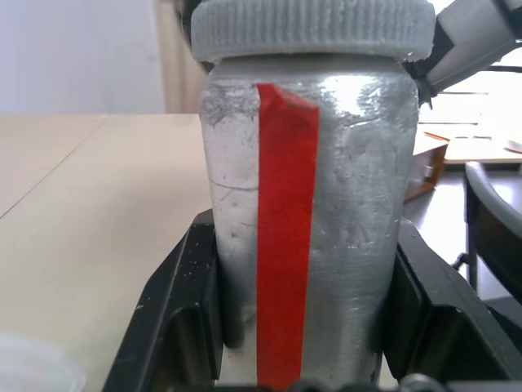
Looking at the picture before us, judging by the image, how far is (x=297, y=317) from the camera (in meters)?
0.063

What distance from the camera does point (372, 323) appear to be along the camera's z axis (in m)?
0.067

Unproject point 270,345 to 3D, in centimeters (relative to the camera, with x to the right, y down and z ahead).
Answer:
(0.2, 3.1, 6.6)

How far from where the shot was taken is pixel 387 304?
0.224ft

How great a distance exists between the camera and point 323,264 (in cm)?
5.9

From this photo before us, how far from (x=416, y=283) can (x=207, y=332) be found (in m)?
0.042

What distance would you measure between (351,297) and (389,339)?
1.8 cm

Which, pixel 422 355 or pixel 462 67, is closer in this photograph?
pixel 422 355

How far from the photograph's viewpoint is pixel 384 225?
6.0 cm

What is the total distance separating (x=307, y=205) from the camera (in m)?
0.056

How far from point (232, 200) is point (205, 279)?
1.7 centimetres

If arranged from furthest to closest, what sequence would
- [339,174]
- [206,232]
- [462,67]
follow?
[462,67], [206,232], [339,174]

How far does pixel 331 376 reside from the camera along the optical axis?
7.0 cm

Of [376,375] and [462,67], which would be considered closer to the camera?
[376,375]

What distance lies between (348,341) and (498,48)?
276mm

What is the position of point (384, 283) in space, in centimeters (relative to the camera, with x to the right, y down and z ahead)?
(2.5, 1.8, 6.6)

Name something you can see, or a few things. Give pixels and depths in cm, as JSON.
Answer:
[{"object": "red strip", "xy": [284, 236], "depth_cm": 5.8}]

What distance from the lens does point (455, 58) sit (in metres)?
0.256
